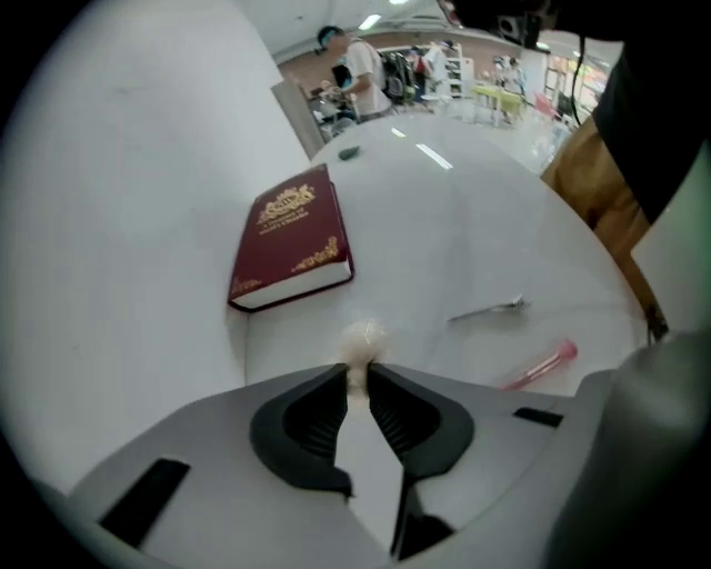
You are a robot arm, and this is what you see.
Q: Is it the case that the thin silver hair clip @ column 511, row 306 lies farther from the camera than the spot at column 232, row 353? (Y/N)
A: N
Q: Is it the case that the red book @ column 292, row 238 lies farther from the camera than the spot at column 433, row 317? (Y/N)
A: Y
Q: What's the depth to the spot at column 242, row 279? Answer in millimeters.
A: 171 mm or so.
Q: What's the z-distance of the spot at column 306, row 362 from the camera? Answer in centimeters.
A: Roughly 15.7 cm from the viewpoint.
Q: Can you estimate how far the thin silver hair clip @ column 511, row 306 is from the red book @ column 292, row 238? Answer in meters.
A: Around 0.241 m.
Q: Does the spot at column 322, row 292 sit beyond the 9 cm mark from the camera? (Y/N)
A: Y
